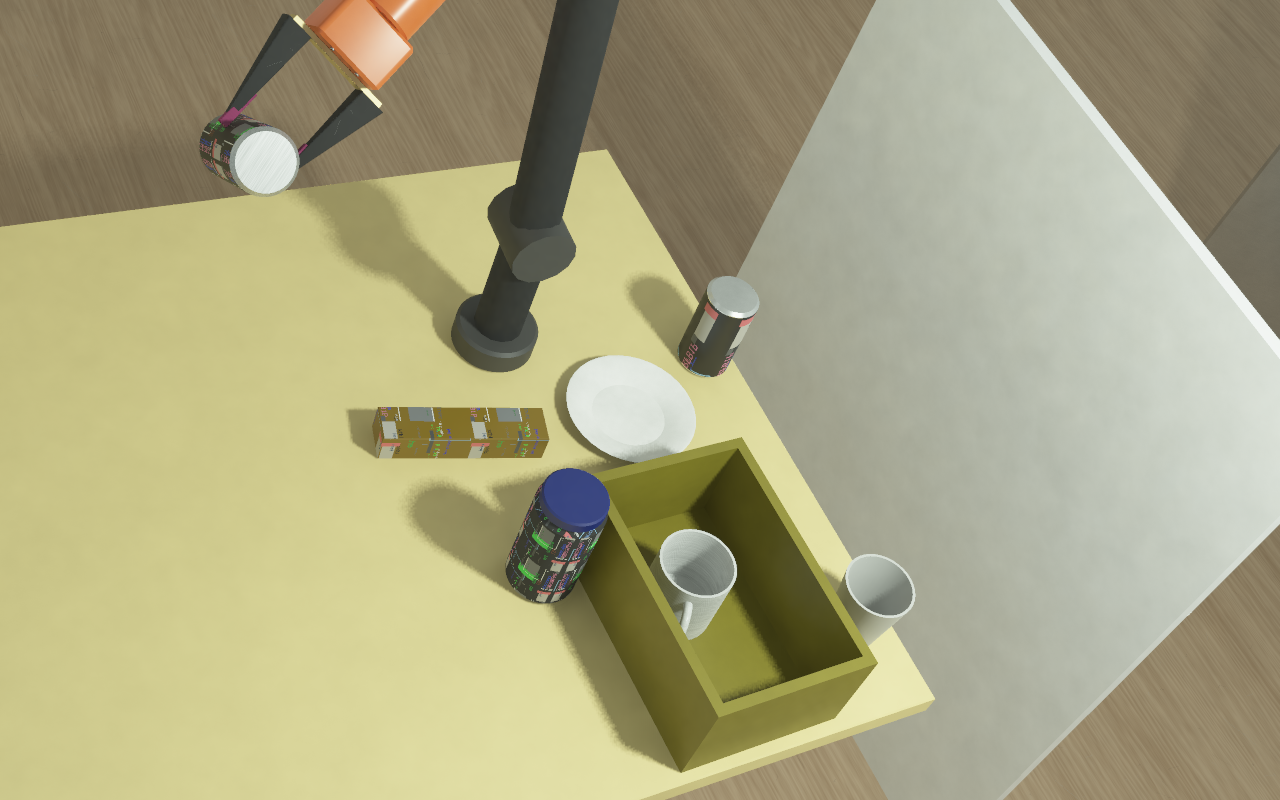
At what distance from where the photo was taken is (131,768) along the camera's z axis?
5.383 ft

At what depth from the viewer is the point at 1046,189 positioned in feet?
7.160

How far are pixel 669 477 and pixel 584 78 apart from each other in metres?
0.452

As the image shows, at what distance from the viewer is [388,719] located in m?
1.751

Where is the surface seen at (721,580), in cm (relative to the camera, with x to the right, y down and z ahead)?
(8.8, 19.6, 191.3)

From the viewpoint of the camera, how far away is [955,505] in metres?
2.446

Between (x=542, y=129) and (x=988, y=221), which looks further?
(x=988, y=221)

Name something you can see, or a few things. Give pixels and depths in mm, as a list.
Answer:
- cup [876,594]: 1977 mm

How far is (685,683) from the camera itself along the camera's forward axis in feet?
5.798

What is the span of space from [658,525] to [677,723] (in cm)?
27.6

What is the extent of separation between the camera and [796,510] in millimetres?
2079

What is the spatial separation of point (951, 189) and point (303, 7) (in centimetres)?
161.7

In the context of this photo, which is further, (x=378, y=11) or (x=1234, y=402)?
(x=1234, y=402)

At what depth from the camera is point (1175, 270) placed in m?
2.027

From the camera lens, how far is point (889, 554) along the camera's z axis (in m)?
2.598

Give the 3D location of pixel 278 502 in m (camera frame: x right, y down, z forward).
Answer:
(-0.383, 0.109, 1.870)

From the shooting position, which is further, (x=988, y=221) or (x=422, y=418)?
(x=988, y=221)

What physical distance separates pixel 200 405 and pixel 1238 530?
3.854 ft
